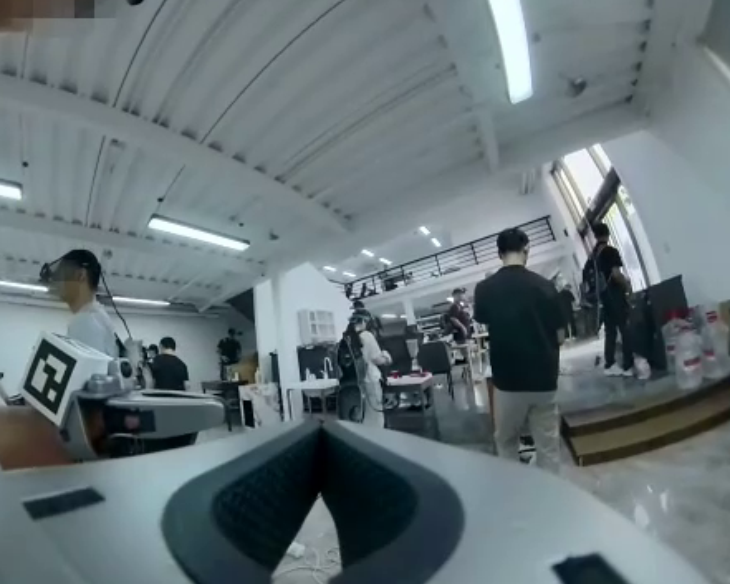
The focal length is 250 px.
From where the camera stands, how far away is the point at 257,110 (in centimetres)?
148.6

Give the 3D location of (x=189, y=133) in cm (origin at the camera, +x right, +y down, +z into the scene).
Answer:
(-135.2, -129.6, 145.1)

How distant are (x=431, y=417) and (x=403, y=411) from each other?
34.1 cm

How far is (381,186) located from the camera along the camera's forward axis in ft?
9.420

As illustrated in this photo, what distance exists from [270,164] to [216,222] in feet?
4.102

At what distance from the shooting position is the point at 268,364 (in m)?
4.201

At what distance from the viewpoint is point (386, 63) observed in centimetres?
136.8

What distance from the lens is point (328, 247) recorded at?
3.583m

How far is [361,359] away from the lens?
2.533 metres

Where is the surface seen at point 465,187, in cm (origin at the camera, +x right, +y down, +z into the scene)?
(120.6, -119.6, 274.5)

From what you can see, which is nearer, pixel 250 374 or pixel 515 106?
pixel 515 106

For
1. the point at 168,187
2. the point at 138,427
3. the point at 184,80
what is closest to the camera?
the point at 138,427

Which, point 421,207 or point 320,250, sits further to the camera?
point 320,250

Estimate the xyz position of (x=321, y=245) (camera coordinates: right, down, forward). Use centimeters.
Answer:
(-63.5, -70.1, 363.0)

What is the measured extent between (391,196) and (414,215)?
1.307 ft

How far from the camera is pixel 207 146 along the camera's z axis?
64.37 inches

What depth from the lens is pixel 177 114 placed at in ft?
4.123

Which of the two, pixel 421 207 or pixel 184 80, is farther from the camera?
pixel 421 207

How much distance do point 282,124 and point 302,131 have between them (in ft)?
0.603

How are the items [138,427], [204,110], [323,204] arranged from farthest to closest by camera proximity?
[323,204] > [204,110] > [138,427]

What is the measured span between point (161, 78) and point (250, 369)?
4.429 metres

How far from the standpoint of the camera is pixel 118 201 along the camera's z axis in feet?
5.760

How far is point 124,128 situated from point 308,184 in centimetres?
183.3
